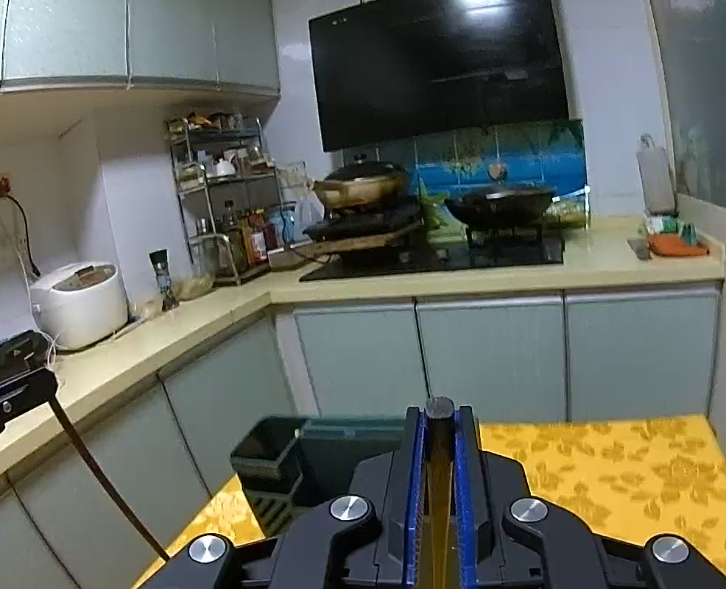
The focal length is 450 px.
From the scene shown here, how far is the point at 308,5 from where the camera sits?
1.56m

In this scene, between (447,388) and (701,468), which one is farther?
(447,388)

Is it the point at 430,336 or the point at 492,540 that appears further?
the point at 430,336

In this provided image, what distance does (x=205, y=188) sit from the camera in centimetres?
138.9

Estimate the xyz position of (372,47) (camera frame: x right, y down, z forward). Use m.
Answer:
(0.005, -0.839, 1.385)

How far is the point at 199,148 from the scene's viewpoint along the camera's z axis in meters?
1.43

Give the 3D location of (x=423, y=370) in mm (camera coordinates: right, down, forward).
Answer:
(157, 198, 1169)

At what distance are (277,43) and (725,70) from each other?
5.283 ft

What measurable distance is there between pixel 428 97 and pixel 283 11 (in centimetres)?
80.8

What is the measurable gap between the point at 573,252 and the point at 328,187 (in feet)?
2.33

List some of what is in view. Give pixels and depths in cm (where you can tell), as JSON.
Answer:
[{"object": "darker chopstick", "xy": [439, 566]}, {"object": "dark green utensil holder", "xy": [281, 470], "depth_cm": 35.5}]

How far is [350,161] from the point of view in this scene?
1.67 metres

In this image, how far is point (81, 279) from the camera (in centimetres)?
105.3

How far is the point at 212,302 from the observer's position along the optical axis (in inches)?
50.44

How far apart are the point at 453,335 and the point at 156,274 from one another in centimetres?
90.4

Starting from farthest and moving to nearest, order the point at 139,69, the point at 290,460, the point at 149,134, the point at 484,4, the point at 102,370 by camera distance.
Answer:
the point at 149,134 → the point at 484,4 → the point at 139,69 → the point at 102,370 → the point at 290,460

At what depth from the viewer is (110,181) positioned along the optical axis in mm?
1216

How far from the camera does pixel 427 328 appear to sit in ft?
3.69
